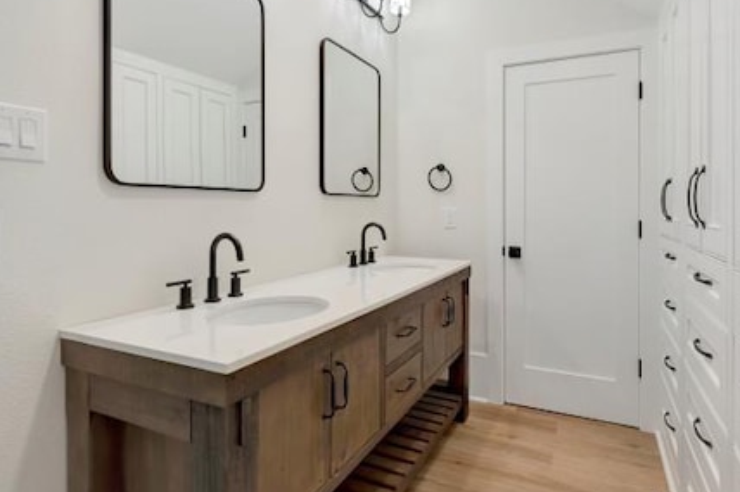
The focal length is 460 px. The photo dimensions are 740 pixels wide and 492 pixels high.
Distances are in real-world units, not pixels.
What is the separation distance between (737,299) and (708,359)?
14.3 inches

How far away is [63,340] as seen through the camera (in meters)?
1.19

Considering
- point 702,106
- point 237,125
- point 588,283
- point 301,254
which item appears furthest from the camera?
point 588,283

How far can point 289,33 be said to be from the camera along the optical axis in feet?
6.36

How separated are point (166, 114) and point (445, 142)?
181cm

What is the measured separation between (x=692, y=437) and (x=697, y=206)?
2.51 ft

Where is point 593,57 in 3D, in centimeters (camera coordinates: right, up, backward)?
(124, 105, -243)

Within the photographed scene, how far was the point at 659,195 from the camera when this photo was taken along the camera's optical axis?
7.62ft

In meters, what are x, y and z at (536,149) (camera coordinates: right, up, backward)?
(0.97, 0.57, -2.62)

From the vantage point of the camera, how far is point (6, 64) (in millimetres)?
1040

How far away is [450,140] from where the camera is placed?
2830mm

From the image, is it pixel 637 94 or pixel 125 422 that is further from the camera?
pixel 637 94

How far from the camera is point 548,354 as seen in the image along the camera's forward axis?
2716mm

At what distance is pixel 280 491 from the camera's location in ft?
3.79

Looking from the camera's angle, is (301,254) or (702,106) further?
(301,254)

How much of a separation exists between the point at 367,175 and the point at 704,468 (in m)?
1.89

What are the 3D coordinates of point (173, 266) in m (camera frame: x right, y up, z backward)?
(-0.60, -0.06, -1.48)

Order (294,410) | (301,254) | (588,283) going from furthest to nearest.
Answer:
(588,283) → (301,254) → (294,410)

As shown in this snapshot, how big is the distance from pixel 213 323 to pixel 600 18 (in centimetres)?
247

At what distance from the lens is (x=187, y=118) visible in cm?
150

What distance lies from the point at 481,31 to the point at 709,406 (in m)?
2.24

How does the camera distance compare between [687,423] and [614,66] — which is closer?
[687,423]

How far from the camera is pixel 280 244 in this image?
1.97m
